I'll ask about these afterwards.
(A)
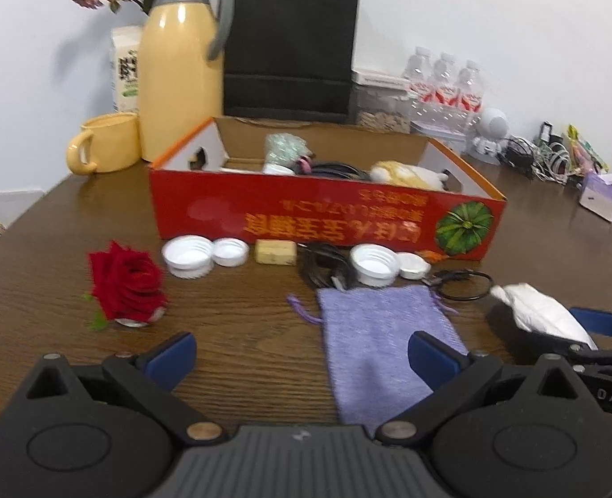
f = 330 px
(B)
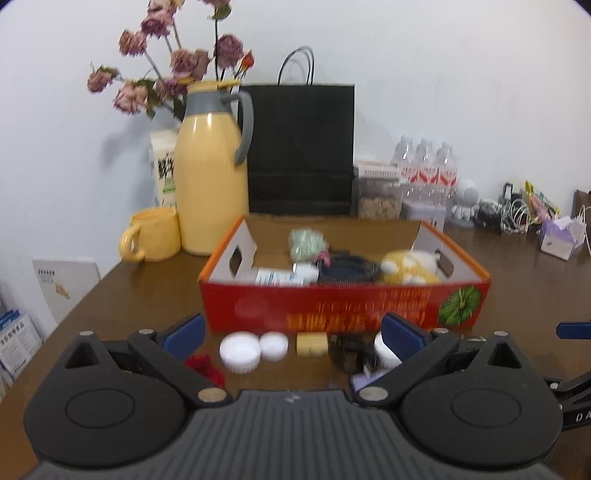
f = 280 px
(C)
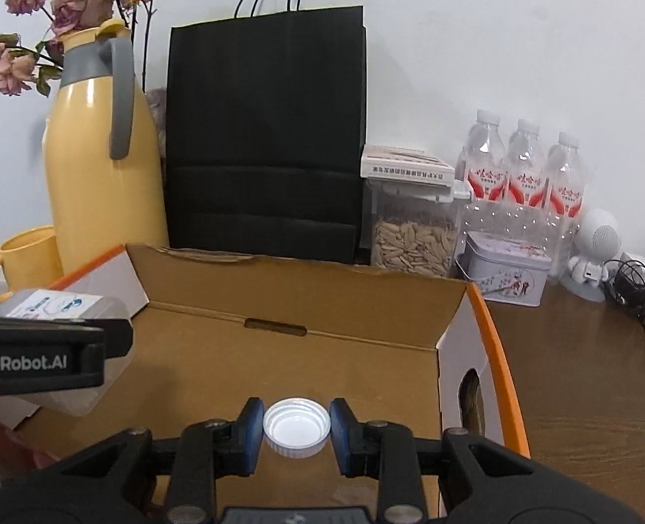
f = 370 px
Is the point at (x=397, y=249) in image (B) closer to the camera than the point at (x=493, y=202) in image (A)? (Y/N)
N
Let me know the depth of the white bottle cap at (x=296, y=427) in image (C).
11.5 centimetres
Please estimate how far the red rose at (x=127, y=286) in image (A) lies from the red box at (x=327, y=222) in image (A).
16.9 centimetres
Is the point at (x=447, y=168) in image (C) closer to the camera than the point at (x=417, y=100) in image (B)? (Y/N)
Y
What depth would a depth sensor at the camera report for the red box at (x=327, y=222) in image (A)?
28.2 centimetres
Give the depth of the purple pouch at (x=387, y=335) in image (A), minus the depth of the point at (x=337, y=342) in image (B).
-4.8 centimetres
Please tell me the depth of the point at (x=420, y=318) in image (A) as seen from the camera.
22.7 centimetres
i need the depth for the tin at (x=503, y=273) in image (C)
39.8 centimetres
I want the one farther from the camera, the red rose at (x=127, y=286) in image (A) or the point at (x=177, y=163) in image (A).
The point at (x=177, y=163) in image (A)
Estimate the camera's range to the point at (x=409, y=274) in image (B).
32.4 centimetres
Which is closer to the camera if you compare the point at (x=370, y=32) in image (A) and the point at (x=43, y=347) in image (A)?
The point at (x=43, y=347) in image (A)
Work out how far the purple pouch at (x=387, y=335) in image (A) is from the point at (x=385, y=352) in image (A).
1.4 centimetres
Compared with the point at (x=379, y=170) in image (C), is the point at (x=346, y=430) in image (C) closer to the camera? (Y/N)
Y
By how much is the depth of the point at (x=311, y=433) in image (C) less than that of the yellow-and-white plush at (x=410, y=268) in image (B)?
21.7 centimetres
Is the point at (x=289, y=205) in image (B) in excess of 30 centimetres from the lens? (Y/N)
Y
